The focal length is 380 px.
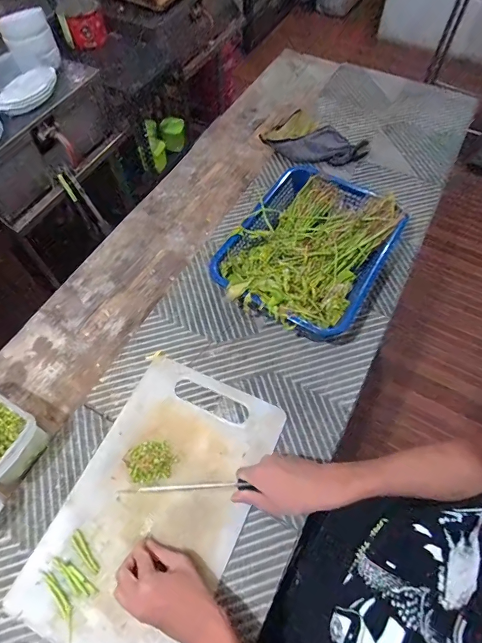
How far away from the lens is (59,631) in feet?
1.601

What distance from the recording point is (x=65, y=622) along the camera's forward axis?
49.2 cm

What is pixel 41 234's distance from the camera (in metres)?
1.313

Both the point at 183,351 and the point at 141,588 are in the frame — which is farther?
the point at 183,351

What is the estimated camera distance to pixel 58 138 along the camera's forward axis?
1.164 metres

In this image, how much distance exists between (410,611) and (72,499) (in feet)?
1.466

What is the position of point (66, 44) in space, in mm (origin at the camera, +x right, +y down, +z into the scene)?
(-613, -970, 1336)

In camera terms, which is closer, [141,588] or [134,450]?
[141,588]

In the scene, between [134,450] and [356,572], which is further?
[134,450]

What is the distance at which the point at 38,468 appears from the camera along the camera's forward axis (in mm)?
585

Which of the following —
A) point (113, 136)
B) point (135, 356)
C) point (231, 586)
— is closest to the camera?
point (231, 586)

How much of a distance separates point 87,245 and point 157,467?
1035 millimetres

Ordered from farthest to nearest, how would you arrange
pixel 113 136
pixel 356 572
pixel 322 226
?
1. pixel 113 136
2. pixel 322 226
3. pixel 356 572

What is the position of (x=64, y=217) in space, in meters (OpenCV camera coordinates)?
(-0.603, -0.356, 1.303)

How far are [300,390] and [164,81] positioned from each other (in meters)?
1.434

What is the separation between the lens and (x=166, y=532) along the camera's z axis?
54.3cm

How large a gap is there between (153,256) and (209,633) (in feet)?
2.023

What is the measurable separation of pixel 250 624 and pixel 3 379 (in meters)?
0.539

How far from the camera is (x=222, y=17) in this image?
1.513 meters

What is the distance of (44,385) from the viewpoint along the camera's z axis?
657 mm

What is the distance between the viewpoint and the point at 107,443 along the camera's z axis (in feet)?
1.930

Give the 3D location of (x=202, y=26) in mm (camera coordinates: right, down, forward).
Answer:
(-151, -1154, 1490)

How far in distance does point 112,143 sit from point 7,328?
0.760m
